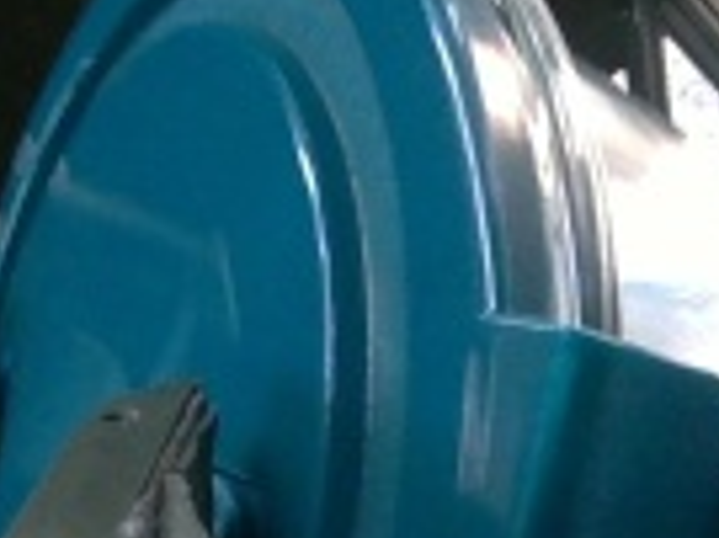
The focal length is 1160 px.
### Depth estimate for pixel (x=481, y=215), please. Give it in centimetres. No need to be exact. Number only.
8

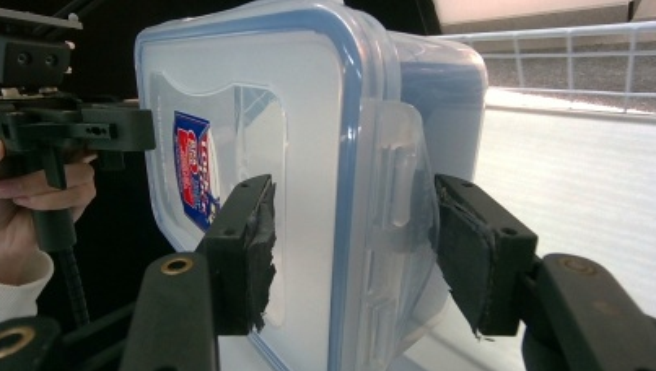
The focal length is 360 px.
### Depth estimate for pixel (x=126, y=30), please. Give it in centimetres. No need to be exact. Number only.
104

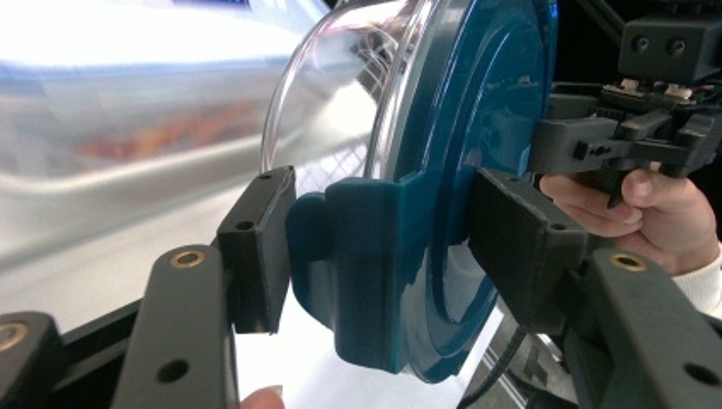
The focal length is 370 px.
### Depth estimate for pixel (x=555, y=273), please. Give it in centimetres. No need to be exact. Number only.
8

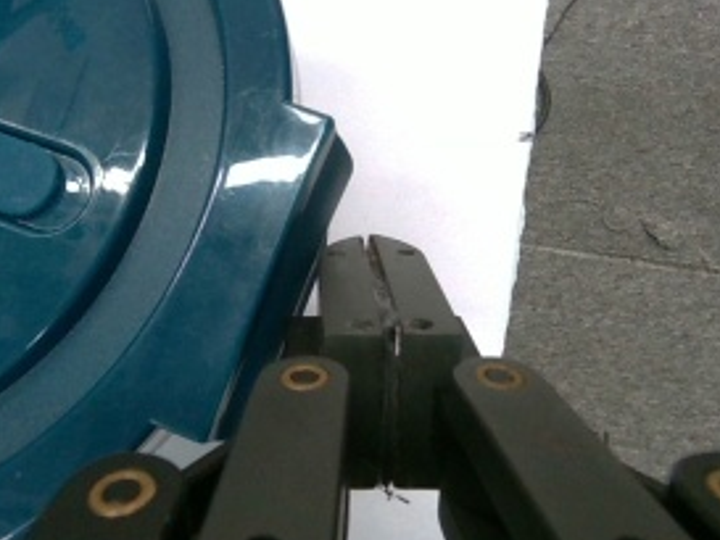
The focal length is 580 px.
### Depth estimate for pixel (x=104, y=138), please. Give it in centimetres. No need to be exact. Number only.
9

